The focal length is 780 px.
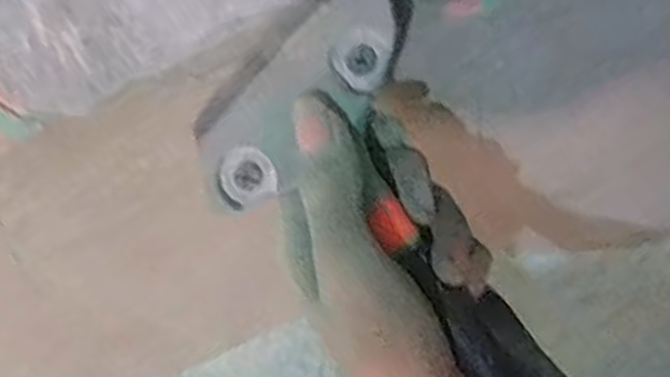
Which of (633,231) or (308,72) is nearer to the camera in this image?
(308,72)

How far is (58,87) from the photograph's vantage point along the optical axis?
0.302 metres

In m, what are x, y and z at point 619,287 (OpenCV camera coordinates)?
(0.217, 0.075, 0.565)

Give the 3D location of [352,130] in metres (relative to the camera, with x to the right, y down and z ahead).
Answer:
(0.007, -0.020, 0.284)

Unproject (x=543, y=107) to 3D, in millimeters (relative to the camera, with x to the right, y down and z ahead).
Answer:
(102, -39, 372)

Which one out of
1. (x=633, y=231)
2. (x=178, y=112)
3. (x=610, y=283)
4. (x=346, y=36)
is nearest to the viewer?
(x=346, y=36)

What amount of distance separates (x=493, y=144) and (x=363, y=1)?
0.128 m

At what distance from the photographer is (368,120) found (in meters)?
0.296

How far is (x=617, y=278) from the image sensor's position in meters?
0.554

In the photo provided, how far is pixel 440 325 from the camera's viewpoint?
290 mm

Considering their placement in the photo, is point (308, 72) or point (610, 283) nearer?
point (308, 72)

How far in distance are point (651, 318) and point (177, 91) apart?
481 millimetres

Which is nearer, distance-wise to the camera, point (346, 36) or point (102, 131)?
point (346, 36)

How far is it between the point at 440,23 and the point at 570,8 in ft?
0.186

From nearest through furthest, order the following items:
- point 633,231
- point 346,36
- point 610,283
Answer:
point 346,36 → point 633,231 → point 610,283

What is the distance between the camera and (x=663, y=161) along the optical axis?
1.485 feet

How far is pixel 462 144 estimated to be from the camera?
0.375 m

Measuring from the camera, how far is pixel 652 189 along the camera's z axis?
18.46 inches

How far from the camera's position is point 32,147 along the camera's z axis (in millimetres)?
320

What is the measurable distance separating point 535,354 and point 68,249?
21.6 cm

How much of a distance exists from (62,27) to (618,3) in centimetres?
21.6

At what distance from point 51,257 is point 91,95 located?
3.94 inches

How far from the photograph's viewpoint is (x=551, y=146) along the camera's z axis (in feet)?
1.320
